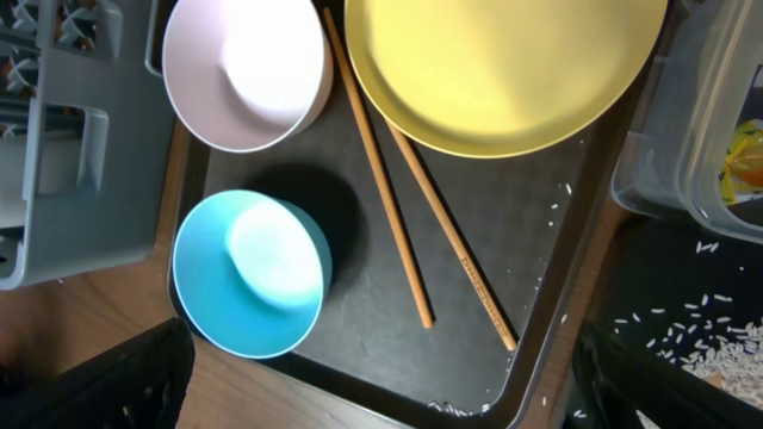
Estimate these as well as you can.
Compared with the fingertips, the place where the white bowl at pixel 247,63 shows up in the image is higher.
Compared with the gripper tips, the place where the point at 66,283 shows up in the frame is higher.
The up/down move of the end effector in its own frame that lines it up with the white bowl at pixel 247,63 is 5.3 centimetres up.
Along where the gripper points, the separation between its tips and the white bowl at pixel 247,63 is 24.3 centimetres.
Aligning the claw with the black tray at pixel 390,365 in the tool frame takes 0.9 centimetres to the right and 15.9 centimetres down.
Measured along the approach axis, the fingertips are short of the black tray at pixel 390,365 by 15.0 centimetres.
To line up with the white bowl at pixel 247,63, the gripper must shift left.
